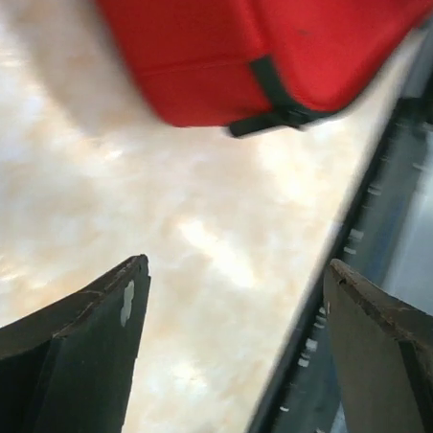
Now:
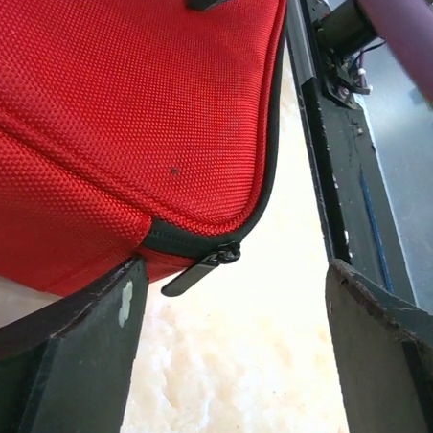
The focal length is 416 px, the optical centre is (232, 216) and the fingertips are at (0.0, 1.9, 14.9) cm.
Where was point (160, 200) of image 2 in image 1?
[283, 44]
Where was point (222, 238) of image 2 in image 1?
[300, 108]
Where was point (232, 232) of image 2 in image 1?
[308, 110]
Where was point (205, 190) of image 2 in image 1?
[311, 64]
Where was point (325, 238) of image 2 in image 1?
[335, 222]
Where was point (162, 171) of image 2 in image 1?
[297, 31]
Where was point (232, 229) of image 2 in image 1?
[309, 109]
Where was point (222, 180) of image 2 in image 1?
[325, 69]
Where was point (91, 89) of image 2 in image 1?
out of view
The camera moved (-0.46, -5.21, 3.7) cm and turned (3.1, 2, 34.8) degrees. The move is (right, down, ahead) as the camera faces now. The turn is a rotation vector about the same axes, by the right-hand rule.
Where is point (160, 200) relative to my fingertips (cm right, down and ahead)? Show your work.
Match in image 1: (283, 44)
Lens distortion: small
Without the rotation = (283, 44) rotated by (-3.1, -2, -34.8) degrees = (170, 74)
Shift in y = 74 − 200 = -126 px
Pixels from centre = 74 − 216 = -142 px
Depth = (focal length × move down − pixels from centre × move ahead) / shift = (416 × (-5.21) − (-142) × 3.7) / (-126) = (-2167.36 − (-525.4)) / (-126) = -1641.96 / (-126) = 13.0 cm
Right of the camera = (x − centre x) × depth / focal length = (160 − 232) × 13.0 / 416 = -2.2 cm
Down from the camera = (y − centre y) × depth / focal length = (200 − 216) × 13.0 / 416 = -0.5 cm
From the fingertips = (right, down, depth) − fingertips = (-2.2, -0.5, 13.0) − (0.0, 1.9, 14.9) = (-2.2, -2.4, -1.9) cm
Between the fingers? no
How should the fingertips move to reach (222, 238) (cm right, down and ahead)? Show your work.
Match in image 1: (300, 108)
Lens distortion: small
Without the rotation = (300, 108) rotated by (-3.1, -2, -34.8) degrees = (219, 116)
Shift in y = 116 − 238 = -122 px
Pixels from centre = 116 − 216 = -100 px
Depth = (focal length × move down − pixels from centre × move ahead) / shift = (416 × (-5.21) − (-100) × 3.7) / (-122) = (-2167.36 − (-370)) / (-122) = -1797.36 / (-122) = 14.7 cm
Right of the camera = (x − centre x) × depth / focal length = (222 − 232) × 14.7 / 416 = -0.4 cm
Down from the camera = (y − centre y) × depth / focal length = (238 − 216) × 14.7 / 416 = 0.8 cm
From the fingertips = (right, down, depth) − fingertips = (-0.4, 0.8, 14.7) − (0.0, 1.9, 14.9) = (-0.4, -1.1, -0.2) cm
Between the fingers? maybe
